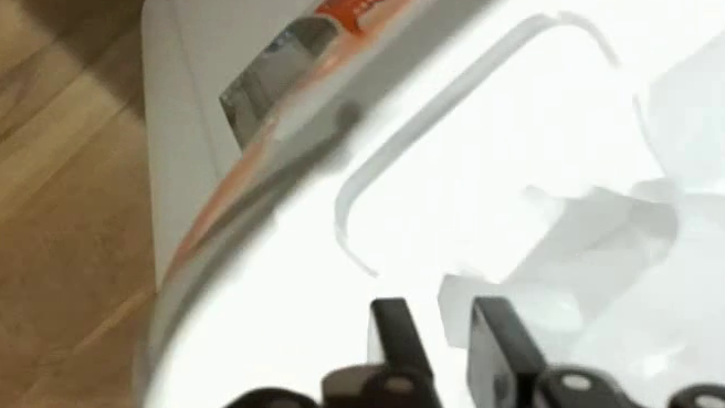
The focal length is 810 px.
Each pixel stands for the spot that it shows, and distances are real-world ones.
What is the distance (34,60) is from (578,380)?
67.4 cm

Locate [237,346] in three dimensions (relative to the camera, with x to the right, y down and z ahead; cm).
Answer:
(-3.5, 3.9, 22.0)

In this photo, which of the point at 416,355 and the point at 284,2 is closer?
the point at 416,355

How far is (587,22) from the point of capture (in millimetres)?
223

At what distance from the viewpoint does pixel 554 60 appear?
22.2 centimetres

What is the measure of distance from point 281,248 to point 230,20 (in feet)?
0.82

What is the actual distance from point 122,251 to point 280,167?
2.048 ft

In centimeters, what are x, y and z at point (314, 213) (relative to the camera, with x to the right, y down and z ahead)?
(-1.3, 0.3, 21.4)

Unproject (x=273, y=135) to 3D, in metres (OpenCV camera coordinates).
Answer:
(-0.027, -0.020, 0.246)

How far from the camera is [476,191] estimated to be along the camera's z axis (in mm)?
231

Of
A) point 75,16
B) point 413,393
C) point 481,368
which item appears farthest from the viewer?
point 75,16

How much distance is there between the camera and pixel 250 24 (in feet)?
1.31

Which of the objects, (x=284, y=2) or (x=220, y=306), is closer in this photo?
(x=220, y=306)

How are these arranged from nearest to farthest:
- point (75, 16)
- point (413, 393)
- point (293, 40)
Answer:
point (413, 393) < point (293, 40) < point (75, 16)

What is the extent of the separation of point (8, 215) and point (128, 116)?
0.15m

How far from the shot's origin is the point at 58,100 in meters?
0.73

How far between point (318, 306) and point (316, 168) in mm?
39

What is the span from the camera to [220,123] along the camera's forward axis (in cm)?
34.3

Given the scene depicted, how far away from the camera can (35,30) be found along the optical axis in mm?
694

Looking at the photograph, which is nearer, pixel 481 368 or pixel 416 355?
pixel 416 355

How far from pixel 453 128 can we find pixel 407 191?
0.81 inches

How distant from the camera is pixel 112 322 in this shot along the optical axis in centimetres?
83.7

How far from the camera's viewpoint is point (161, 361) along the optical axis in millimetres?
219
